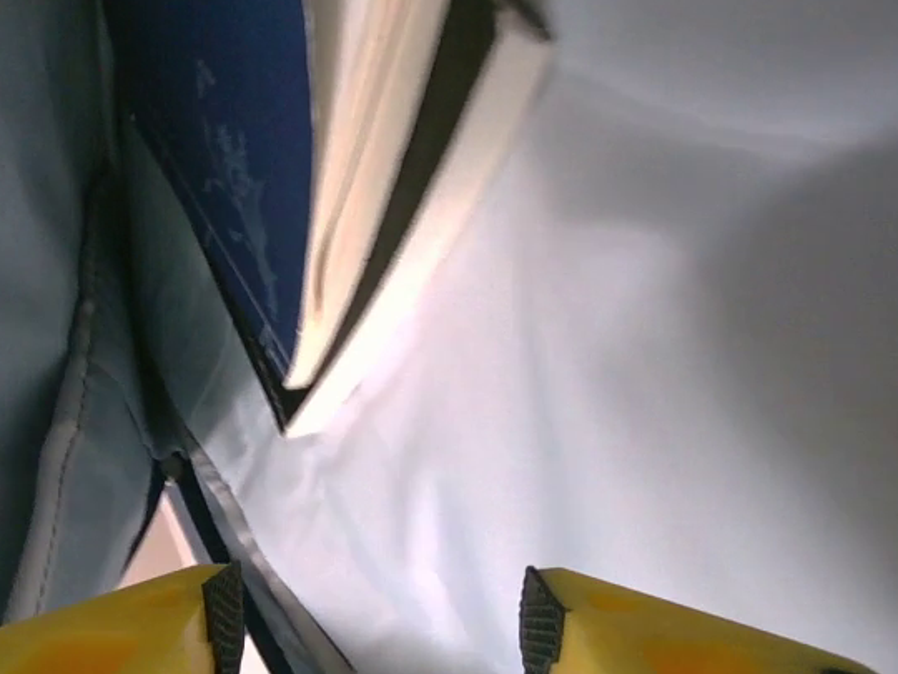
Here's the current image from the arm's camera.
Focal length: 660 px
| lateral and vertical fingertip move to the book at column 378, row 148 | left: 0 cm, then up: 5 cm |
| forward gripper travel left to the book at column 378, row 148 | 7 cm |
